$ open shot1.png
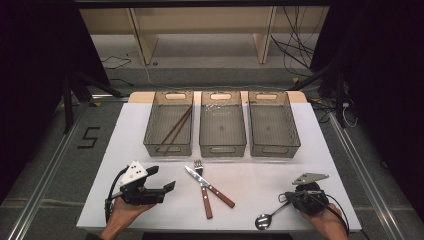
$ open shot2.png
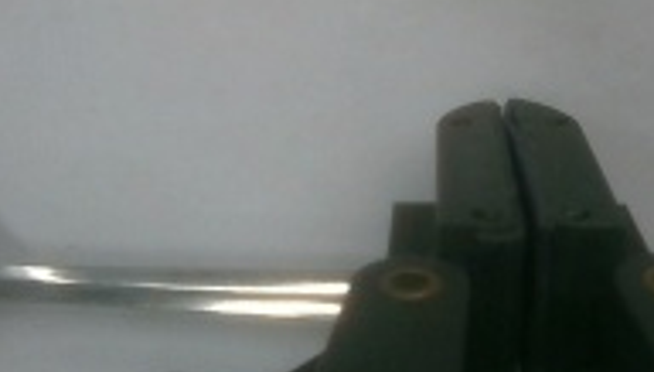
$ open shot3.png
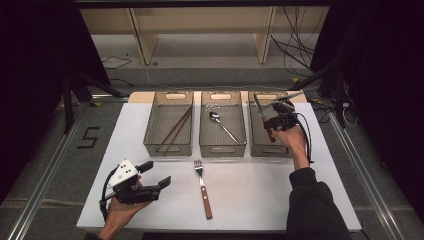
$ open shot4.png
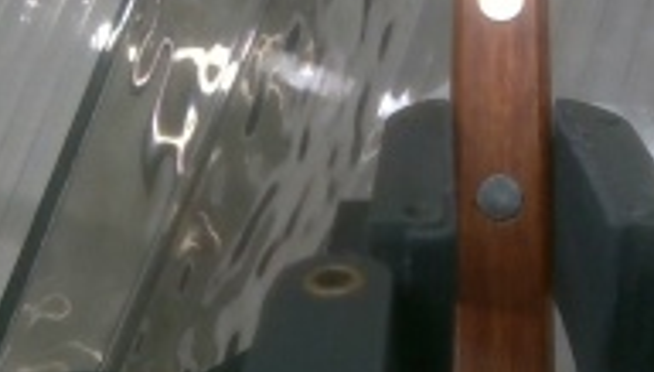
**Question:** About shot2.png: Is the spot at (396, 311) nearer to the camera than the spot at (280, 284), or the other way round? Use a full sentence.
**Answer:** Measured from the camera, the closer of the spot at (280, 284) and the spot at (396, 311) is the spot at (396, 311).

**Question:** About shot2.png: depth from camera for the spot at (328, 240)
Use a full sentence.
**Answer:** Seen from the camera, the spot at (328, 240) lies at a depth of 4.8 inches.

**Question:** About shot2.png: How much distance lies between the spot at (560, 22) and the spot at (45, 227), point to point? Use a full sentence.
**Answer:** Measured in 3D, the distance from the spot at (560, 22) to the spot at (45, 227) is 3.6 inches.

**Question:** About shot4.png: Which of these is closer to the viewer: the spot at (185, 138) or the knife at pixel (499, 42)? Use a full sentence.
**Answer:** In the comparison between the spot at (185, 138) and the knife at pixel (499, 42), the closer to the camera is the knife at pixel (499, 42).

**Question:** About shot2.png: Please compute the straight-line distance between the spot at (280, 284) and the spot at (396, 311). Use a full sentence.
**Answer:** Measured point to point, the spot at (280, 284) and the spot at (396, 311) are 2.2 inches apart.

